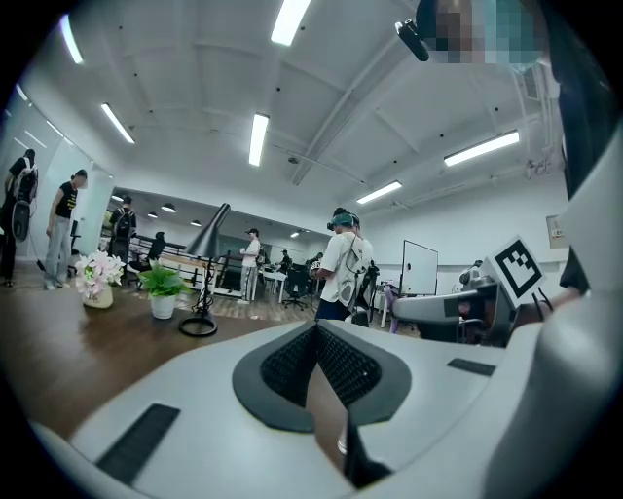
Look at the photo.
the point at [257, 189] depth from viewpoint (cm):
354.2
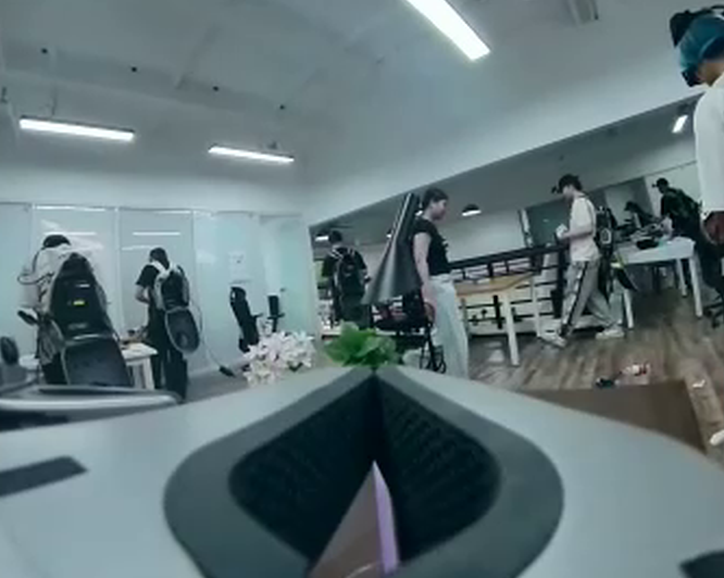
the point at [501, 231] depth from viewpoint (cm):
472.6
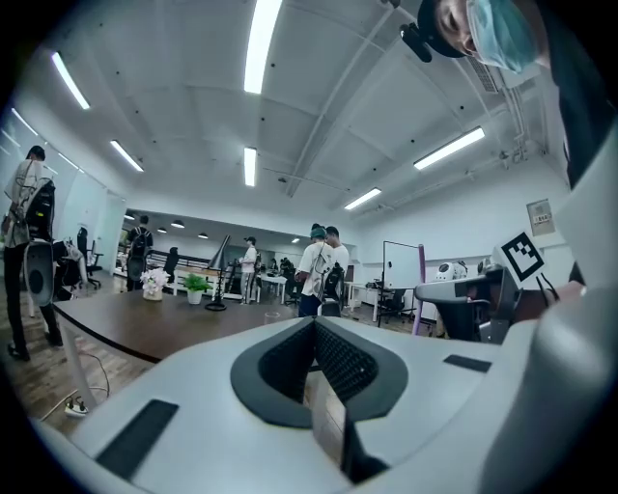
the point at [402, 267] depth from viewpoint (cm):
248.0
